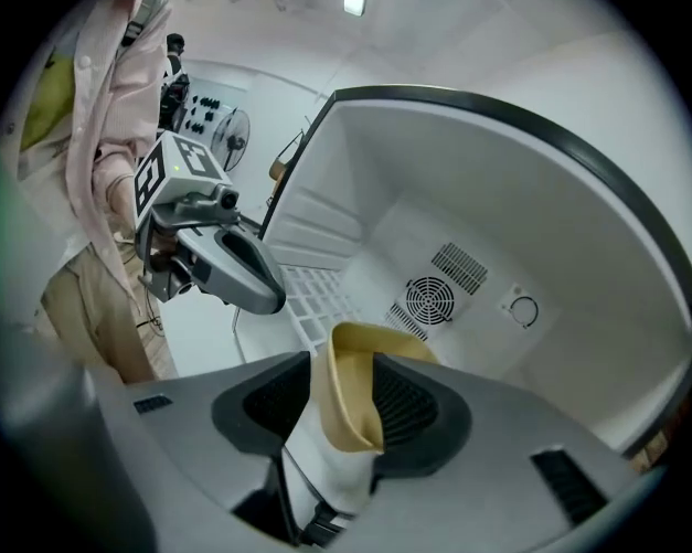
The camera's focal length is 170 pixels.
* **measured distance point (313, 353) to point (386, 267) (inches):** 8.8
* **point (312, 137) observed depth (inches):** 6.3
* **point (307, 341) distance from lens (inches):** 6.6
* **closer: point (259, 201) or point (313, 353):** point (313, 353)
